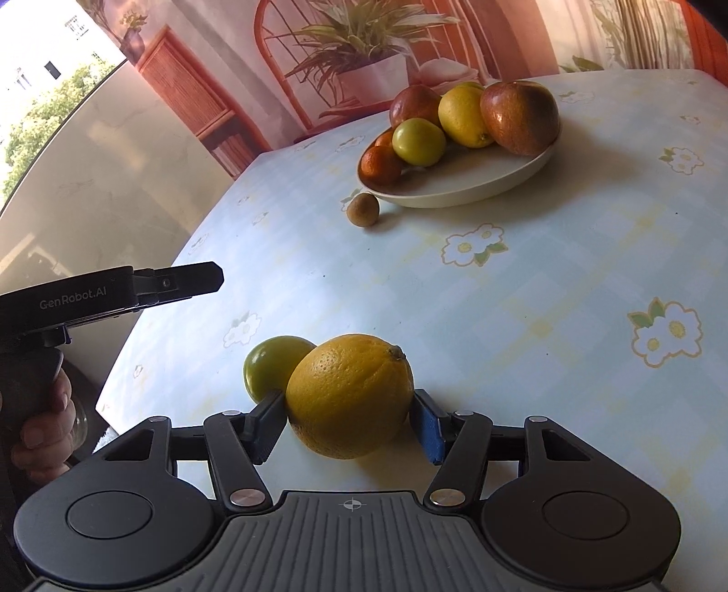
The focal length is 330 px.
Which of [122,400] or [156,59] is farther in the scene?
[156,59]

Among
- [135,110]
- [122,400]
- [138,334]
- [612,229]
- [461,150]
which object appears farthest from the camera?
[135,110]

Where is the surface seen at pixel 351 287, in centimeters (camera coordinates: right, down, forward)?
(0.2, -2.3, 24.8)

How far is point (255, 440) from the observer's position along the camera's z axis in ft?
0.301

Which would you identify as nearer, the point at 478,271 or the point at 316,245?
the point at 478,271

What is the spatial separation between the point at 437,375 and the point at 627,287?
0.119 meters

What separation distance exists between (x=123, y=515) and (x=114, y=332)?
1290 mm

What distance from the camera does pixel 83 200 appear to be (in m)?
0.784

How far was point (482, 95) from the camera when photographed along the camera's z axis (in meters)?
0.205

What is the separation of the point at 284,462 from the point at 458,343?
0.120 meters

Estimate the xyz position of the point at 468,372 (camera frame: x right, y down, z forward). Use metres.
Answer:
(0.061, 0.027, 0.163)

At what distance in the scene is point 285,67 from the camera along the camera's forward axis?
1.755 ft

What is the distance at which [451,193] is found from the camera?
21.2cm

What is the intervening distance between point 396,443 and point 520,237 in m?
0.148

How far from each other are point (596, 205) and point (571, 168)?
0.165 ft

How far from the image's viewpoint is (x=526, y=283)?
0.174 meters

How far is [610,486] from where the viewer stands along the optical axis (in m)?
0.049

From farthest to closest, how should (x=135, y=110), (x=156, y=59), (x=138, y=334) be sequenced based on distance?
(x=135, y=110)
(x=156, y=59)
(x=138, y=334)

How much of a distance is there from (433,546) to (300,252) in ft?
0.958

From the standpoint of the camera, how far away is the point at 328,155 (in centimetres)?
44.2

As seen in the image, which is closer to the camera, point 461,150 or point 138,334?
point 461,150

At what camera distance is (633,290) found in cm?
13.2

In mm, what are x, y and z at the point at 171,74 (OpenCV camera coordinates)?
(-421, -581, 569)
